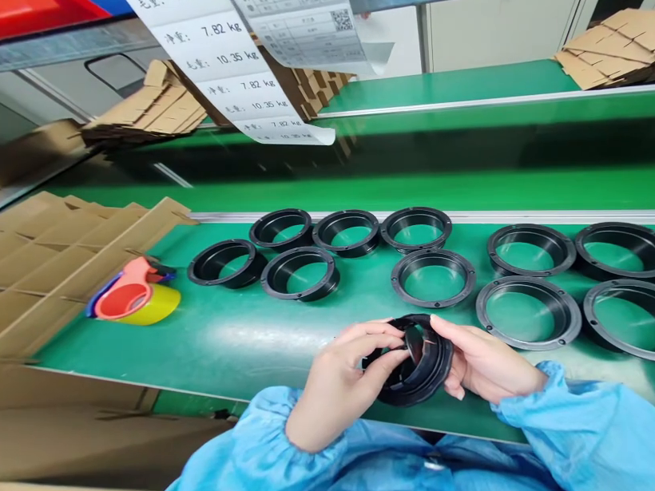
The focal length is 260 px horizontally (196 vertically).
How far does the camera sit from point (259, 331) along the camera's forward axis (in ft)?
1.50

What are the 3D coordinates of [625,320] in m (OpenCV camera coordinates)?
(0.386, 0.134, 0.236)

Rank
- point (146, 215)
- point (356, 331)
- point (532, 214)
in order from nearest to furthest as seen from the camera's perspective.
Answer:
point (356, 331)
point (532, 214)
point (146, 215)

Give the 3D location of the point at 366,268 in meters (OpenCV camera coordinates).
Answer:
(0.074, 0.056, 0.482)

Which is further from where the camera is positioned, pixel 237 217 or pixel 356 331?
pixel 237 217

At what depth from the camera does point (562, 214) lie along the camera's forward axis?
386 mm

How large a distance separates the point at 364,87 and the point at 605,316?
1532 millimetres

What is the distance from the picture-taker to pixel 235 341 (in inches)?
18.31

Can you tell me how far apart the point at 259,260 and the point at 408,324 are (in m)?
0.36

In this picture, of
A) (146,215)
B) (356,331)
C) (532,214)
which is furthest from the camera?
(146,215)

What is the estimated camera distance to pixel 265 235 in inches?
22.55

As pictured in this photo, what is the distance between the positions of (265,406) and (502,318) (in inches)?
11.88

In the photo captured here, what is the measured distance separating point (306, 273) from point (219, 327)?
0.593 feet

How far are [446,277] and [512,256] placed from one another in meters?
0.12

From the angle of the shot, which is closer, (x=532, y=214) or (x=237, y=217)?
(x=532, y=214)

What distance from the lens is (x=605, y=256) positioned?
0.29m

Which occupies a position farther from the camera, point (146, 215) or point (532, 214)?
point (146, 215)

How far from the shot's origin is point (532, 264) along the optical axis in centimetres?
33.8

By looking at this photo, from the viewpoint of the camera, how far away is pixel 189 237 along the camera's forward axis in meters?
0.73

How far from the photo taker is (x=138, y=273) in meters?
0.59

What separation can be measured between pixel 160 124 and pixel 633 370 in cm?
167.4

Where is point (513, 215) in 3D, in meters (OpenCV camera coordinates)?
(0.360, -0.082, 0.425)

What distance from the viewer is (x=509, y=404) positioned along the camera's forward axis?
0.587 ft
